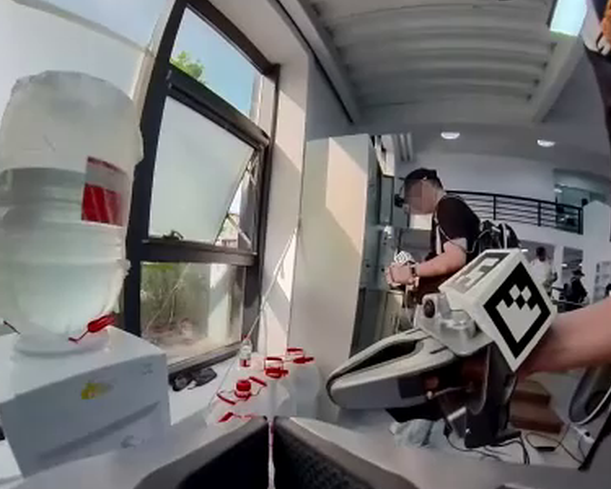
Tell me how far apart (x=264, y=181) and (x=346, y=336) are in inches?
47.30

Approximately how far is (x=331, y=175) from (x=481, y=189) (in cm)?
515.6

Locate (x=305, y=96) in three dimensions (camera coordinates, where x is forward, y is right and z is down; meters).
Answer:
(1.756, 0.022, -1.090)

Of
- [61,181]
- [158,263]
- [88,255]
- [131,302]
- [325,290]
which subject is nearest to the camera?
[61,181]

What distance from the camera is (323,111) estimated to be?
6.709 feet

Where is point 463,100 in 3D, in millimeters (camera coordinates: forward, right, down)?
(2385, 1703, -1592)

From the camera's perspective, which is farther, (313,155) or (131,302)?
(313,155)

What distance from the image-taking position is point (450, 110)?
2449mm

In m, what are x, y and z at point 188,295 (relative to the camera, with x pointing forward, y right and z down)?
(1.330, -0.693, 0.290)

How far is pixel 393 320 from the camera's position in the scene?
164.8 centimetres

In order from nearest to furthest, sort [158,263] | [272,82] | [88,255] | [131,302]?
1. [88,255]
2. [131,302]
3. [158,263]
4. [272,82]

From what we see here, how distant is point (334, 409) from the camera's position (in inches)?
53.60

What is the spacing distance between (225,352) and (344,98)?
8.577 feet

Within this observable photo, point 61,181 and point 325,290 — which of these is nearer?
point 61,181

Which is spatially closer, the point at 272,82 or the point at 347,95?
the point at 272,82

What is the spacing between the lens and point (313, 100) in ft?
6.10

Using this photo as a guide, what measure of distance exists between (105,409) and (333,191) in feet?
5.03

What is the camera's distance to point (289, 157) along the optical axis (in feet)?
5.73

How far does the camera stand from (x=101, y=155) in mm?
321

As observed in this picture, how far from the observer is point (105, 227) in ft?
1.09

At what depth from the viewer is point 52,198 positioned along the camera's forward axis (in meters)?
0.25

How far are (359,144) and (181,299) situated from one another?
56.27 inches

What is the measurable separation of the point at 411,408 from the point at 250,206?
1.69 metres
